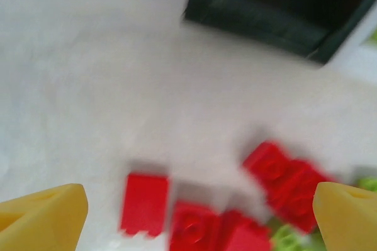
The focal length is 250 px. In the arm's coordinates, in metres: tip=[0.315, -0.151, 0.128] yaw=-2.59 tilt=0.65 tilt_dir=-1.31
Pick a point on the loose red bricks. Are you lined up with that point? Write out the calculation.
Loose red bricks: at (145, 203)
Going straight down, the gripper lands at: (170, 169)
Offset right in the image ≈ -0.019 m
Offset up in the image ≈ -0.022 m
Image right, in the arm's axes = (cos(yaw), sin(yaw)) = (cos(-2.59), sin(-2.59)) = (-0.852, -0.524)
Image up, in the arm's axes = (-sin(yaw), cos(yaw)) = (0.524, -0.852)
Move = offset right × image right + offset up × image up = -0.019 × (-0.852, -0.524) + (-0.022) × (0.524, -0.852) = (0.005, 0.029) m
Target = tip + move = (0.315, -0.151) + (0.005, 0.029) = (0.320, -0.122) m
Distance to move = √(0.005² + 0.029²) = 0.029 m
Lined up (within 0.02 m)? 0.029 ≥ 0.02, so no
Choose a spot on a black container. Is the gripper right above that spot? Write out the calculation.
Black container: at (264, 21)
Going straight down, the gripper lands at: (170, 169)
Offset right in the image ≈ 0.062 m
Offset up in the image ≈ 0.109 m
Image right, in the arm's axes = (cos(yaw), sin(yaw)) = (cos(-2.59), sin(-2.59)) = (-0.852, -0.524)
Image up, in the arm's axes = (-sin(yaw), cos(yaw)) = (0.524, -0.852)
Move = offset right × image right + offset up × image up = 0.062 × (-0.852, -0.524) + 0.109 × (0.524, -0.852) = (0.004, -0.125) m
Target = tip + move = (0.315, -0.151) + (0.004, -0.125) = (0.319, -0.276) m
Distance to move = √(0.004² + (-0.125)²) = 0.125 m
Lined up (within 0.02 m)? 0.125 ≥ 0.02, so no
